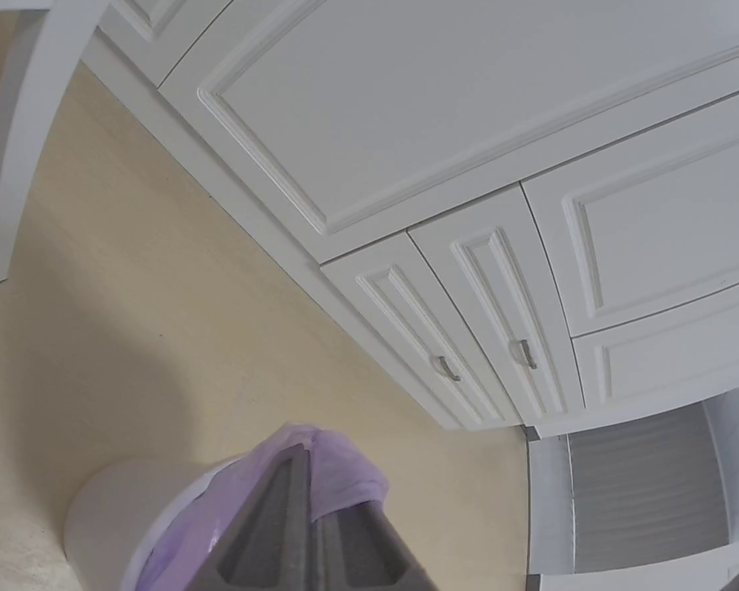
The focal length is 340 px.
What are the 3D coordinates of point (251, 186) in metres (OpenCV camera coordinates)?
(-0.186, -0.176, 0.514)

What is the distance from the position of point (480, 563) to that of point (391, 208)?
141.8 cm

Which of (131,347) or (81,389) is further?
(131,347)

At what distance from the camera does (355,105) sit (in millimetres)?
403

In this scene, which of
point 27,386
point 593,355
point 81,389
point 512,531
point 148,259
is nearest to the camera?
point 27,386

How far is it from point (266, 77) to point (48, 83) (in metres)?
0.343

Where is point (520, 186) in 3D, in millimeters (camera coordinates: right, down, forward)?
(214, -149, 458)

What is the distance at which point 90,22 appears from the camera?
0.082 meters

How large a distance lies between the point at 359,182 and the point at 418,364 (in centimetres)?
49.4

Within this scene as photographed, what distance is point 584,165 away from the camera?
0.418 m

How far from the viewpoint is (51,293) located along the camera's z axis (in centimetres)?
29.2

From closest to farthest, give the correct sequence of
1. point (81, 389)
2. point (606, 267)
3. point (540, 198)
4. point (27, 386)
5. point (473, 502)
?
1. point (27, 386)
2. point (81, 389)
3. point (540, 198)
4. point (606, 267)
5. point (473, 502)

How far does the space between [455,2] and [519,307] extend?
50.1 cm

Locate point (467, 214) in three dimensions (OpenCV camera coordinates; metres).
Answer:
(0.147, -0.118, 0.500)

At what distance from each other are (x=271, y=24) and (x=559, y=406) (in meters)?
1.058

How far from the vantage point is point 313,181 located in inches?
19.52

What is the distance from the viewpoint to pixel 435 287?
24.55 inches

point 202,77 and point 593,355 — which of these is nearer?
point 202,77

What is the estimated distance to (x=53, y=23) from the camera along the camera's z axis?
0.230 ft

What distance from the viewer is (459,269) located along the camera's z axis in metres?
0.584

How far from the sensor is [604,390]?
0.818m

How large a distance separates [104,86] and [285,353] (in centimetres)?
56.6

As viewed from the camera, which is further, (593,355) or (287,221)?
(593,355)
